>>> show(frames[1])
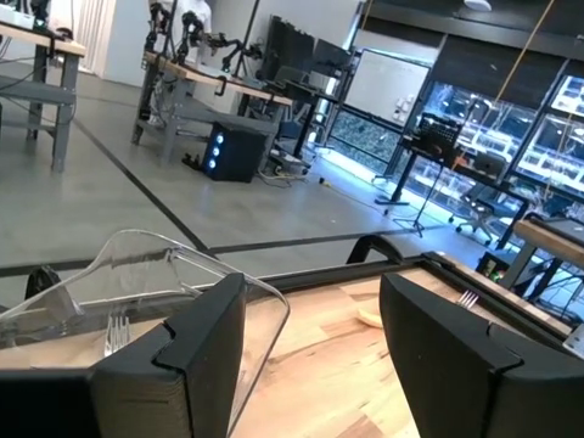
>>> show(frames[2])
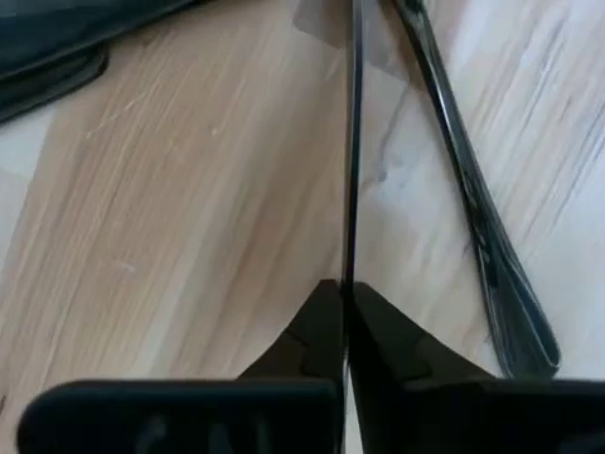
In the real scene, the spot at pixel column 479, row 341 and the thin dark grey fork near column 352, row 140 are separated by 0.2 ft, point to point.
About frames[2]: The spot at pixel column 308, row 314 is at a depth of 0.3 ft.
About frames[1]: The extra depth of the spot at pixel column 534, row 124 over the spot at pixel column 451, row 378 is 12.3 ft.
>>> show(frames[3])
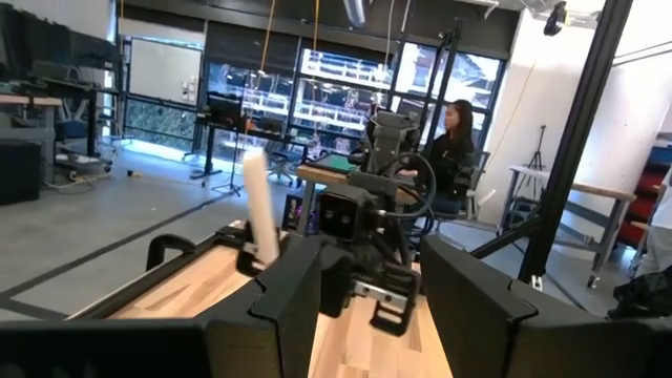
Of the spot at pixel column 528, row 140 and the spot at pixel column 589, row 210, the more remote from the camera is the spot at pixel column 528, row 140.
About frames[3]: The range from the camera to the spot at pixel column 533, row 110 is 14.2 ft.
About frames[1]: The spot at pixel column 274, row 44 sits 11.3 ft from the camera.
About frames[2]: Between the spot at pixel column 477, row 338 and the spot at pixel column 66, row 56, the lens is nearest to the spot at pixel column 66, row 56.
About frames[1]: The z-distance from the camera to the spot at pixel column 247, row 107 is 11.7 ft.
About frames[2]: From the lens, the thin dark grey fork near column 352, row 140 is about 0.3 ft away.
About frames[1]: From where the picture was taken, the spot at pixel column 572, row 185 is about 12.1 ft away.
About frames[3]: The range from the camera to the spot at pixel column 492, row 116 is 14.8 ft.
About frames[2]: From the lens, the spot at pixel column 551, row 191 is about 0.3 ft away.
